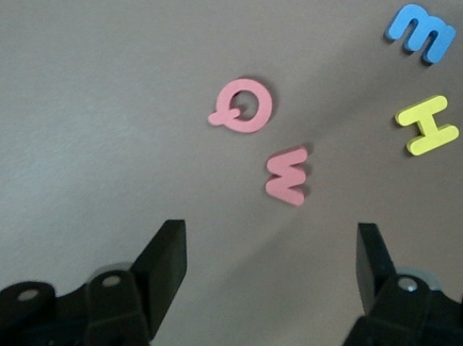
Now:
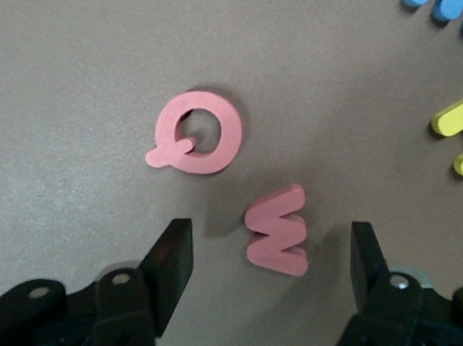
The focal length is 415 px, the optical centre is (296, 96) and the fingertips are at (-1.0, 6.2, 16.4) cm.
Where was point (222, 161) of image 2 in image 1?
[257, 125]
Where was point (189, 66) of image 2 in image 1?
[242, 61]
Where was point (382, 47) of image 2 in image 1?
[368, 63]
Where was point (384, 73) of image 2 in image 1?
[367, 81]
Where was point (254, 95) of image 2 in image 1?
[282, 85]
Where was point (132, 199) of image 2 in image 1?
[195, 144]
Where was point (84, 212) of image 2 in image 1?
[161, 149]
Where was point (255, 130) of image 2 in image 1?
[280, 108]
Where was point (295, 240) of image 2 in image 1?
[298, 181]
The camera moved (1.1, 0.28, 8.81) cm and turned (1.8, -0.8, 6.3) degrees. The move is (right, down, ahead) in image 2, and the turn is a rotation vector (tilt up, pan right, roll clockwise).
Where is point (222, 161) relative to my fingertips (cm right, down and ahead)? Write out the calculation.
Match in image 1: (257, 125)
Lens distortion: small
Without the rotation = (257, 125) rotated by (-1.8, 0.8, -6.3) degrees = (267, 142)
Disparity in x = 267 - 222 = 45 px
Pixels from centre = 267 - 296 = -29 px
Depth = (focal length * move right - pixels from centre * move ahead) / disparity = (415 * 1.1 - (-29) * 8.81) / 45 = (456.5 - (-255.49)) / 45 = 711.99 / 45 = 15.8 cm
Right of the camera = (x - centre x) * depth / focal length = (222 - 296) * 15.8 / 415 = -2.8 cm
Down from the camera = (y - centre y) * depth / focal length = (161 - 96) * 15.8 / 415 = 2.5 cm
Offset = (right, down, depth) - fingertips = (-2.8, 2.5, 15.8) - (-1.0, 6.2, 16.4) = (-1.8, -3.7, -0.6) cm
Between the fingers? no
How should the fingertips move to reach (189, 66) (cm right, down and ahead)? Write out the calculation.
Match in image 1: (242, 61)
Lens distortion: small
Without the rotation = (242, 61) rotated by (-1.8, 0.8, -6.3) degrees = (245, 80)
Disparity in x = 245 - 189 = 56 px
Pixels from centre = 245 - 296 = -51 px
Depth = (focal length * move right - pixels from centre * move ahead) / disparity = (415 * 1.1 - (-51) * 8.81) / 56 = (456.5 - (-449.31)) / 56 = 905.81 / 56 = 16.2 cm
Right of the camera = (x - centre x) * depth / focal length = (189 - 296) * 16.2 / 415 = -4.2 cm
Down from the camera = (y - centre y) * depth / focal length = (66 - 96) * 16.2 / 415 = -1.2 cm
Offset = (right, down, depth) - fingertips = (-4.2, -1.2, 16.2) - (-1.0, 6.2, 16.4) = (-3.2, -7.4, -0.2) cm
Between the fingers? no
